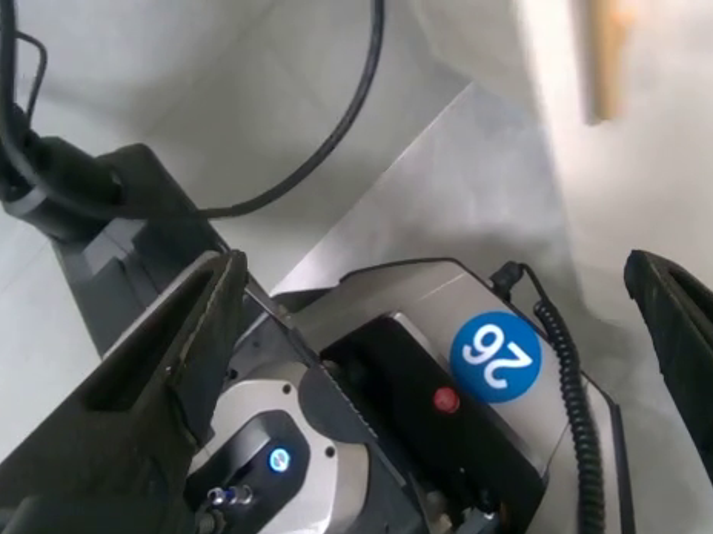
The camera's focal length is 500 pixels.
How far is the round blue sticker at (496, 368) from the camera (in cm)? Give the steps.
Physical size ~ 9.4 cm
Edges: (496, 312), (496, 402)
Apparent size = 402 - 312 = 90 px
Distance = focal length * physical size / apparent size = 500 * 9.4 / 90 = 52.2 cm
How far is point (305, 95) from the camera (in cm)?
75.3
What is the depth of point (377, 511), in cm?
35.7
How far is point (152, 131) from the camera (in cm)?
65.7
